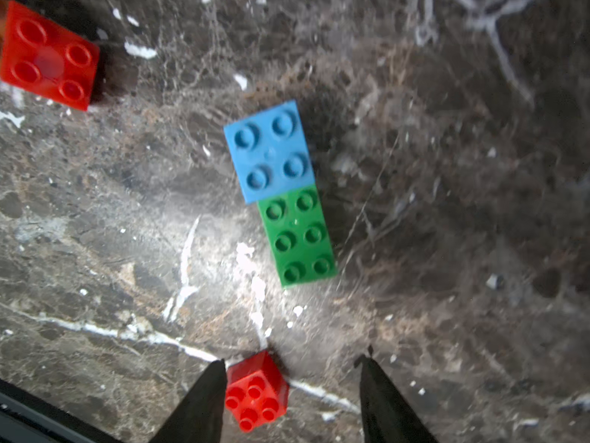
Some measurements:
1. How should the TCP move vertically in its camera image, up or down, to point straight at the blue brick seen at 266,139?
up
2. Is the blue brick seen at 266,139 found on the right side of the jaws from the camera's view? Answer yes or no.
No
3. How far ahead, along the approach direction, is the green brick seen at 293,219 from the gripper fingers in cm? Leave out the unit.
5.6
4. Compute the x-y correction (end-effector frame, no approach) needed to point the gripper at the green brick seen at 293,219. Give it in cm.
0.1 right, then 3.3 up
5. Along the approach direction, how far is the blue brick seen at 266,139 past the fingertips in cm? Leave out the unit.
4.7
